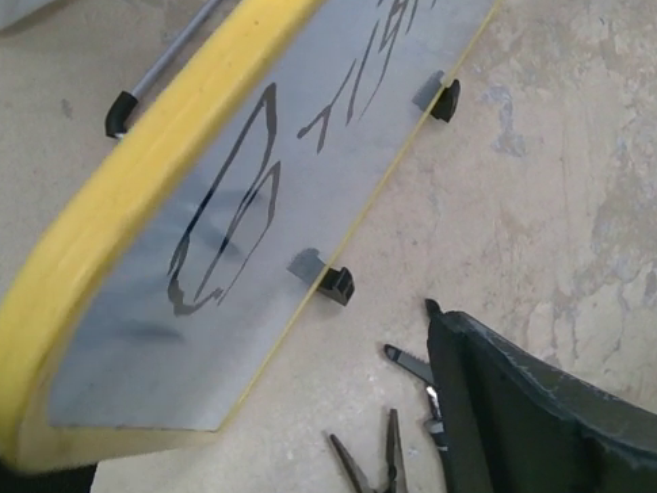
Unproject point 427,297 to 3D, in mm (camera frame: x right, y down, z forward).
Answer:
(65, 33, 388)

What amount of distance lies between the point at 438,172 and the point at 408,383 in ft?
0.469

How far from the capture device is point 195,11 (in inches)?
13.64

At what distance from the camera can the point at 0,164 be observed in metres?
0.297

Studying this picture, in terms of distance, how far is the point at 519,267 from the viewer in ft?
1.379

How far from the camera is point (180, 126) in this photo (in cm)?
6.0

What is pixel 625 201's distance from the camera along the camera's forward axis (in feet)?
1.536

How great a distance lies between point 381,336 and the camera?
37.2 centimetres

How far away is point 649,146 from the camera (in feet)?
1.596

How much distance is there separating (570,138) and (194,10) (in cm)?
29.7

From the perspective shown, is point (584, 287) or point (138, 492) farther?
point (584, 287)

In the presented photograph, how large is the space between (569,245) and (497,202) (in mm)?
71

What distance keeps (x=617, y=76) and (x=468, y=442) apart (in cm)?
45.8

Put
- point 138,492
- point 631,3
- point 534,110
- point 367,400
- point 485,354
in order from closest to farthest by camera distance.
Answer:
point 485,354
point 138,492
point 367,400
point 534,110
point 631,3

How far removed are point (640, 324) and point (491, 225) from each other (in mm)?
156

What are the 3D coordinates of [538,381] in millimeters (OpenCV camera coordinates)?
(35, 22, 97)

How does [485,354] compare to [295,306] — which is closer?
[485,354]

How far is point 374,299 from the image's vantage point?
0.373 meters

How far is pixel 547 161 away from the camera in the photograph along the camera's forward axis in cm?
44.2

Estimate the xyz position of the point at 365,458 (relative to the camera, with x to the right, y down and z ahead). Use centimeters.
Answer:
(2.2, 12.9, 35.9)

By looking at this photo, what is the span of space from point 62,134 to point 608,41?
431 millimetres

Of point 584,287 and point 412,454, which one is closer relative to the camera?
point 412,454

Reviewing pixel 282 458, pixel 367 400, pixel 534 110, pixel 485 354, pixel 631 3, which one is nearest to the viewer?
pixel 485 354
